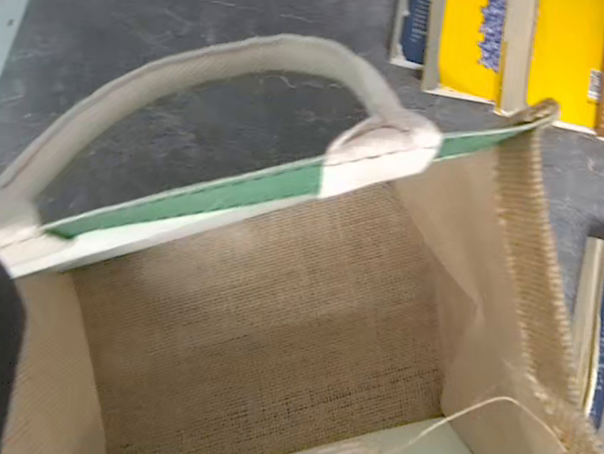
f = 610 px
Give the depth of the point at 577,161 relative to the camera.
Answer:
Around 43.9 centimetres
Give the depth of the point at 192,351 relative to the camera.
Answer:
Around 39.6 centimetres
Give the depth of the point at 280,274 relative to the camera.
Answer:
Around 39.8 centimetres
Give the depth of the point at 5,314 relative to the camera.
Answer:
Around 9.5 centimetres
